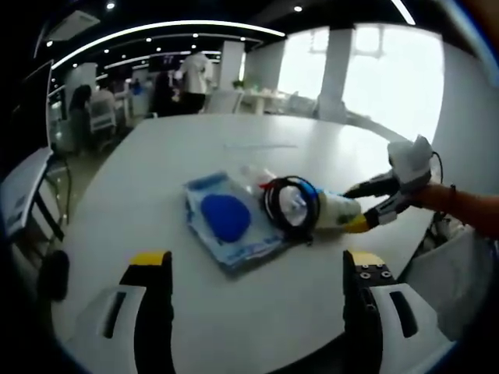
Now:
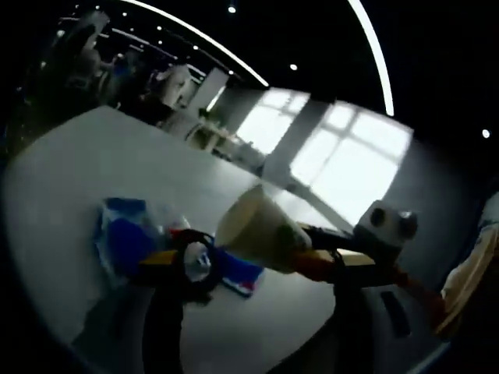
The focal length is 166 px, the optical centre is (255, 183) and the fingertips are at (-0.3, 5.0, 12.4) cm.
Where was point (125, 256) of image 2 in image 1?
[223, 224]
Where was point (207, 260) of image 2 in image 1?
[302, 201]
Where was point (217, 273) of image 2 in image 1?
[314, 211]
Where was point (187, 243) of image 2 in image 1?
[279, 190]
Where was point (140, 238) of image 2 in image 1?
[234, 204]
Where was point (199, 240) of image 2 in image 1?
[289, 184]
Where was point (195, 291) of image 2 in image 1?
[297, 234]
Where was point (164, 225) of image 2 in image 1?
[251, 184]
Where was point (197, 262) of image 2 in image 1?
[293, 207]
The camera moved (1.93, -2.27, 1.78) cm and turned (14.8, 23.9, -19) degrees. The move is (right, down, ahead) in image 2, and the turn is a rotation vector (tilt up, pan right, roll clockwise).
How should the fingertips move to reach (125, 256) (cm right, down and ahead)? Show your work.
In image 1: (223, 224)
Lens distortion: too large to triangulate
Estimated depth ≈ 16.9 cm
Right of the camera ≈ -19.3 cm
Down from the camera ≈ 10.9 cm
From the fingertips = (right, down, depth) - fingertips = (-19.3, 10.9, 16.9) - (-0.3, 5.0, 12.4) = (-19.0, 5.9, 4.5) cm
Is that point where the fingertips would close? no
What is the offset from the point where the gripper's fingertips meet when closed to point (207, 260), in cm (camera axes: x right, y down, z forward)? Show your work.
In image 1: (302, 201)
Lens distortion: too large to triangulate
Estimated depth ≈ 25.5 cm
Right of the camera ≈ -8.3 cm
Down from the camera ≈ 13.4 cm
From the fingertips = (right, down, depth) - fingertips = (-8.3, 13.4, 25.5) - (-0.3, 5.0, 12.4) = (-8.0, 8.4, 13.1) cm
Is that point where the fingertips would close? no
